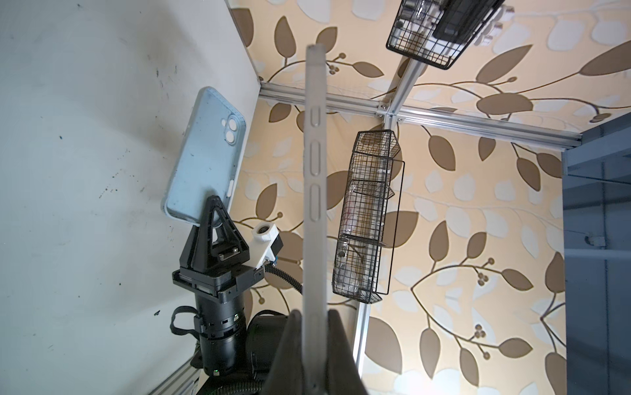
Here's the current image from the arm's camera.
- camera depth of point (112, 77): 25.1 cm.
- measured depth of point (406, 204): 64.7 cm.
- point (122, 17) observed depth: 25.1 cm.
- lens-to-point (59, 296) distance: 23.7 cm.
